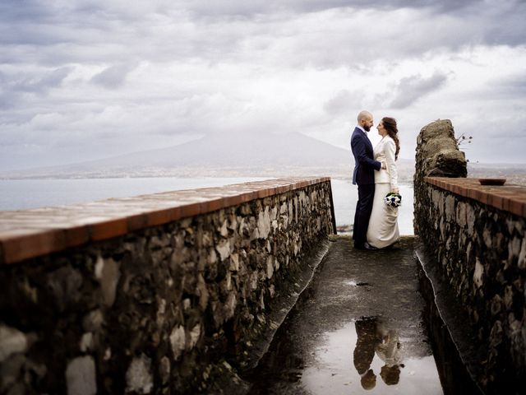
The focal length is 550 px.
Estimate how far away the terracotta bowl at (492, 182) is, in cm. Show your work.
Edge pixels: (478, 181), (506, 181)
Actual size ≈ 29.9 cm
Size in pixels = 506 - 478 = 28 px
Depth = focal length × actual size / size in pixels = 550 × 29.9 / 28 = 587.3 cm
